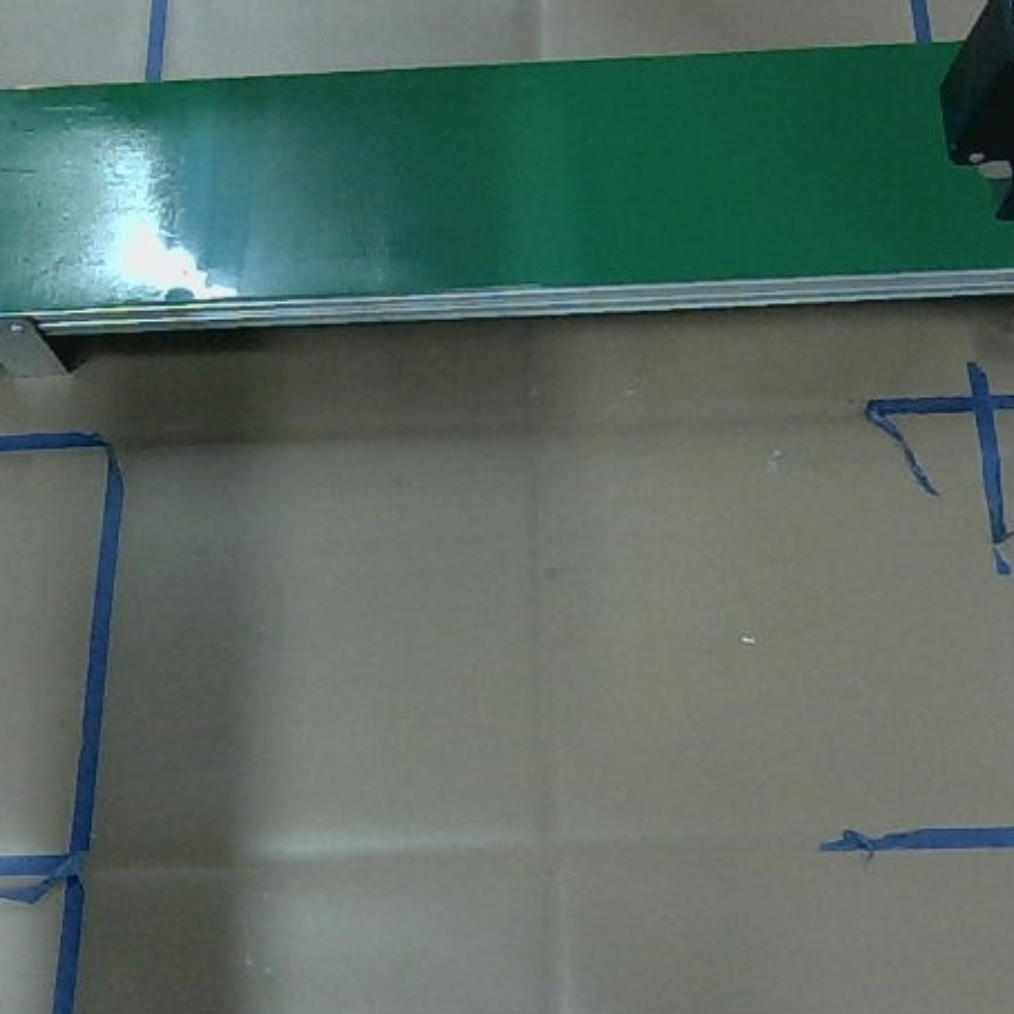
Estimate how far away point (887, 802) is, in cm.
78.8
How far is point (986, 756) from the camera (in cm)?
79.7
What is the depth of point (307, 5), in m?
1.015
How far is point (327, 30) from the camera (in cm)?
100.5
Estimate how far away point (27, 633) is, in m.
0.853
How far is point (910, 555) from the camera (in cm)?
84.1
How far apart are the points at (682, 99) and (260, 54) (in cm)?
28.7
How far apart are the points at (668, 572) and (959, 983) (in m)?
0.248
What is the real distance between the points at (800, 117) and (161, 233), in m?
0.363
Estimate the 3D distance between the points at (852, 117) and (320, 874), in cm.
50.1
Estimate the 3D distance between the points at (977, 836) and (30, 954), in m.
0.476
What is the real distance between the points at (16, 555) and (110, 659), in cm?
8.6
